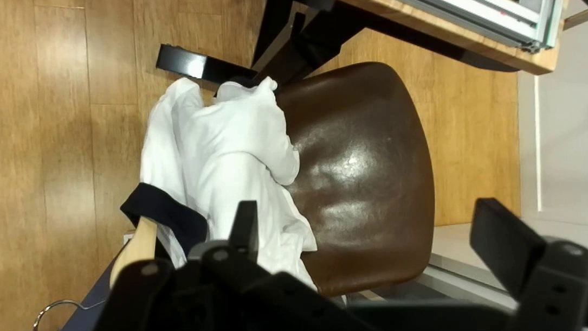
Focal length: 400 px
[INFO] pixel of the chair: (x=367, y=174)
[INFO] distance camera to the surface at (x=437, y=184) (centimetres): 159
